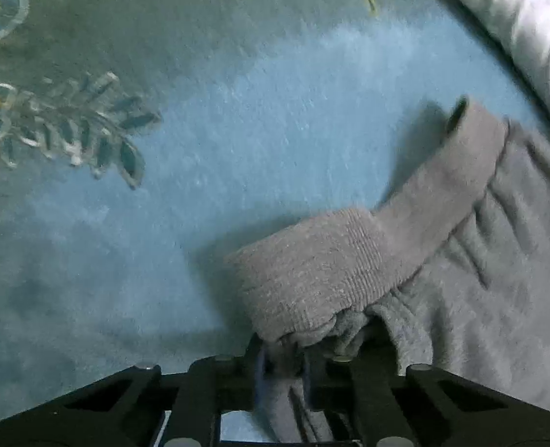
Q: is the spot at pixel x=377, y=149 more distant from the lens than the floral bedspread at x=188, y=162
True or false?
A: true
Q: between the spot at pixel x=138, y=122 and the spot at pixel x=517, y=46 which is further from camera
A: the spot at pixel x=517, y=46
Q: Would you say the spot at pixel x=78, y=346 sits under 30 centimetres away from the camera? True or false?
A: true
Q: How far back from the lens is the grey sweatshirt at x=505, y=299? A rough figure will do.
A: roughly 19 centimetres
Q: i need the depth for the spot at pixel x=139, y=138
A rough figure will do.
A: roughly 18 centimetres
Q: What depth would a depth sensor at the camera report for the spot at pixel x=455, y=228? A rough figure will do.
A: roughly 20 centimetres
